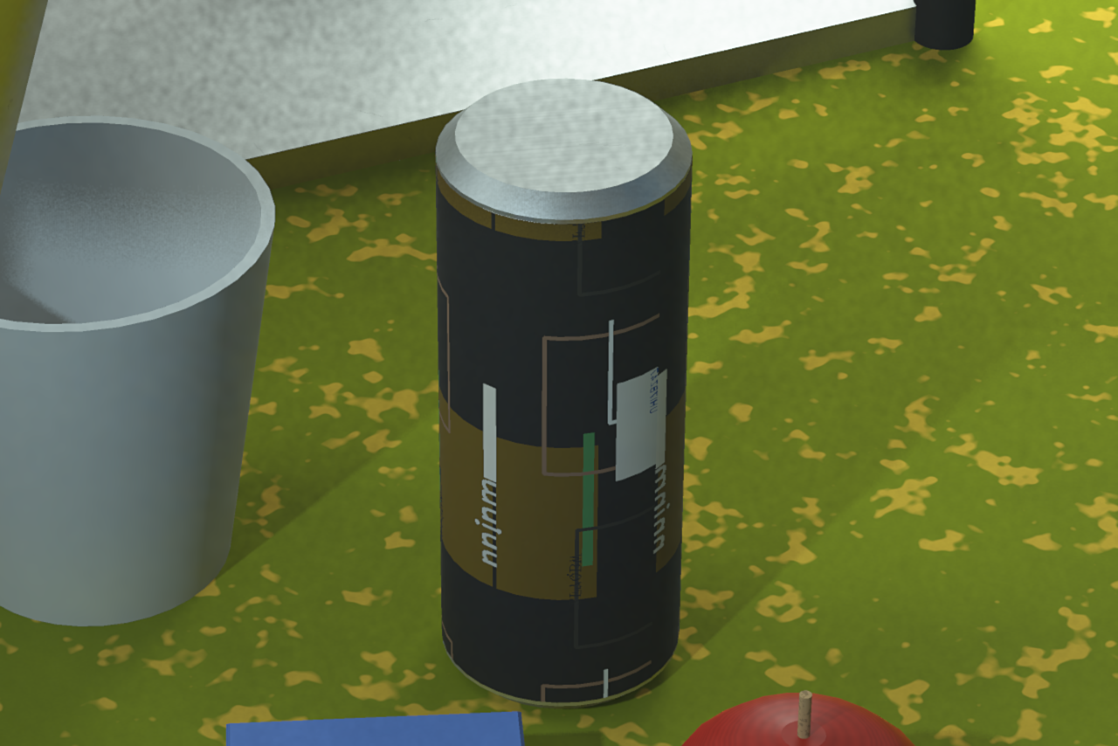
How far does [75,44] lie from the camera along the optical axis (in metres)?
1.140

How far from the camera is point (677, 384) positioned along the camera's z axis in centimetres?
89.0

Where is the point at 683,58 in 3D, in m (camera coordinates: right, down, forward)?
(0.034, -0.085, 1.135)

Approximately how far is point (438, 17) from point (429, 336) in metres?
0.139

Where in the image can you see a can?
(562, 389)

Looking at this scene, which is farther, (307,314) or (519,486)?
(307,314)

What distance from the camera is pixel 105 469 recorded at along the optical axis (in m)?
0.916

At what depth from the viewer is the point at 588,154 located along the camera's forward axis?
2.824 feet

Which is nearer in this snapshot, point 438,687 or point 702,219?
point 438,687

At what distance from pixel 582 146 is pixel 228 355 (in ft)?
0.337

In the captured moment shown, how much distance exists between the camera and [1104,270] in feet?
3.513

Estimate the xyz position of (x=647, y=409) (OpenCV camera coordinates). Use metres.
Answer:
(0.019, 0.008, 0.883)

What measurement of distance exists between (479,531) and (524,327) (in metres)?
0.057

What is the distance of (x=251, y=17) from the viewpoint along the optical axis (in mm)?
1152

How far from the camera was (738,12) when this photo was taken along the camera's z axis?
115.6 cm

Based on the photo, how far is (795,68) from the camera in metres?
1.153

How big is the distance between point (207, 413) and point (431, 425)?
103mm

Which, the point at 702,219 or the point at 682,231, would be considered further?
the point at 702,219
